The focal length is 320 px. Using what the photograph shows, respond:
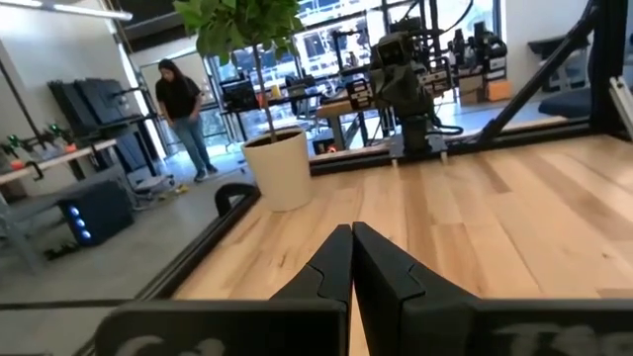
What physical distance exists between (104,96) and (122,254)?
2707 mm

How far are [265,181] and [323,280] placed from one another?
1.860ft

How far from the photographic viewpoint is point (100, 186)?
10.107 ft

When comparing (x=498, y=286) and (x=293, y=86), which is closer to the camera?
(x=498, y=286)

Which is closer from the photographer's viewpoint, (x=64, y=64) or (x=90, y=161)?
(x=90, y=161)

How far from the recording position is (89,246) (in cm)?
306.4

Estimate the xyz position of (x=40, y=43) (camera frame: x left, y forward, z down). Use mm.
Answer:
(3432, 3895, -1699)

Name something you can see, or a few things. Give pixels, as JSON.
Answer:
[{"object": "person", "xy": [183, 103]}]

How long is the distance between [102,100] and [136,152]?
81.1 cm

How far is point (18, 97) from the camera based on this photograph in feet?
11.61

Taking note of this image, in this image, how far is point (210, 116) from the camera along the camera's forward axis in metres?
5.18

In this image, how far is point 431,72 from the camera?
0.57 meters

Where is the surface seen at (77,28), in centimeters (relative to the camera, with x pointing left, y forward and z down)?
(333.7, 436.9, -211.3)

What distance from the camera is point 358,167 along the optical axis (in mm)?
784

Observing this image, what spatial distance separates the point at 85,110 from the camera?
4.10 metres

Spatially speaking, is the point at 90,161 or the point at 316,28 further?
the point at 316,28

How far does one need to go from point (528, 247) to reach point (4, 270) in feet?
13.77

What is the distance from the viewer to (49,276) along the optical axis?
8.738 feet
